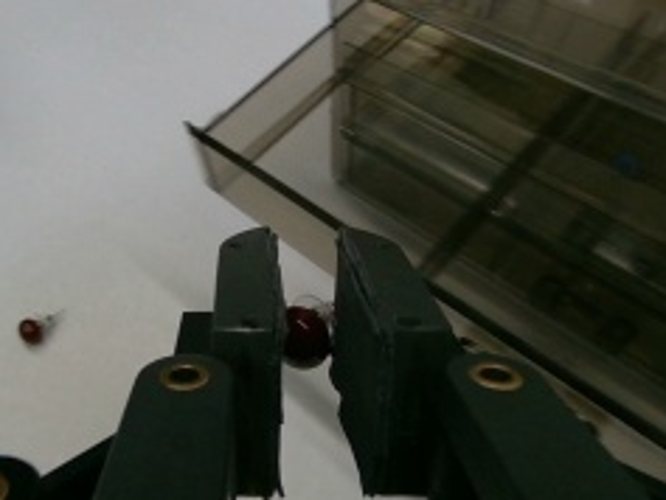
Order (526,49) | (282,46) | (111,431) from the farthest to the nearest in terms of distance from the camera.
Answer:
(282,46)
(111,431)
(526,49)

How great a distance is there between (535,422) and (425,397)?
0.61 inches

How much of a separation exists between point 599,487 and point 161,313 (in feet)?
0.710

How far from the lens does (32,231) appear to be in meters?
0.276

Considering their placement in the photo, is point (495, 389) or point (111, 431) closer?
point (495, 389)

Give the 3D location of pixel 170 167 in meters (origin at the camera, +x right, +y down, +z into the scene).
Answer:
(-0.082, -0.042, 0.298)

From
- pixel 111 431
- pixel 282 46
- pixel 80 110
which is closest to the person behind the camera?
pixel 111 431

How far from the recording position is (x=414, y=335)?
75 mm

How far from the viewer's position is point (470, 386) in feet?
0.226

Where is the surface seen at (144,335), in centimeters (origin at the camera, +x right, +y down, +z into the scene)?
(-7.8, 3.5, 24.5)

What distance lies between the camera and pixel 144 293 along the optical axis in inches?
10.10

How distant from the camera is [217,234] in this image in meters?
0.274

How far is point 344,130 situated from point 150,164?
4.20 inches

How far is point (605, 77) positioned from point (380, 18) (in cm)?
7.2

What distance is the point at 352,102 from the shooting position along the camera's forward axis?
0.778ft

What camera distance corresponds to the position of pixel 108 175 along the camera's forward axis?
0.971 feet

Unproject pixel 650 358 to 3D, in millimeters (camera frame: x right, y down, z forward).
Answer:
(108, 37, 228)

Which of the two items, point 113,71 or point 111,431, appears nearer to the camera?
point 111,431

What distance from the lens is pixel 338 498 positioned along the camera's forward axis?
210 millimetres

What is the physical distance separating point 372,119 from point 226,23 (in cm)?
17.2

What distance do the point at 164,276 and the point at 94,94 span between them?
13.8 centimetres

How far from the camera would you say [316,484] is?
21.2cm

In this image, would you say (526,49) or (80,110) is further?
(80,110)
